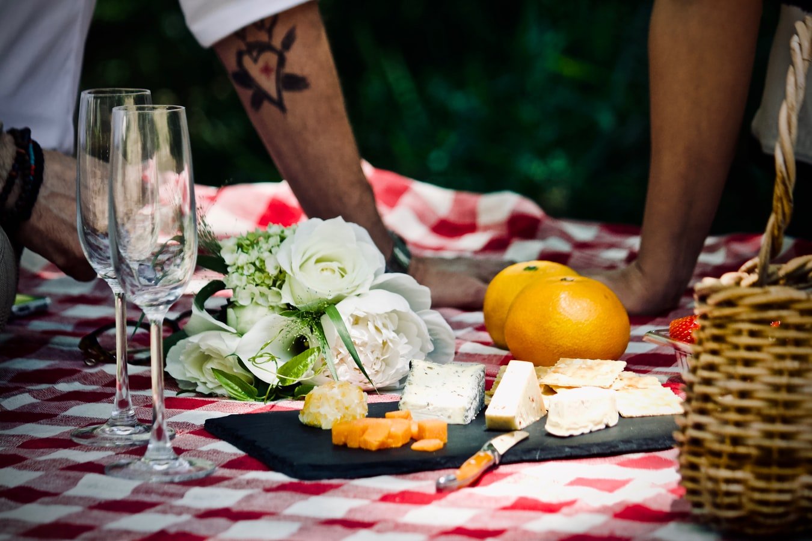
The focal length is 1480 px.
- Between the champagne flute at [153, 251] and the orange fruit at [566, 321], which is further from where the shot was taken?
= orange fruit
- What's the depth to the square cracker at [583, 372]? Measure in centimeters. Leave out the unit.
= 98.6
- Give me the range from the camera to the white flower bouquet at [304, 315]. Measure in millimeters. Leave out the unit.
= 1011
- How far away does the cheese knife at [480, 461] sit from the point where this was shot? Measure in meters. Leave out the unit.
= 0.844
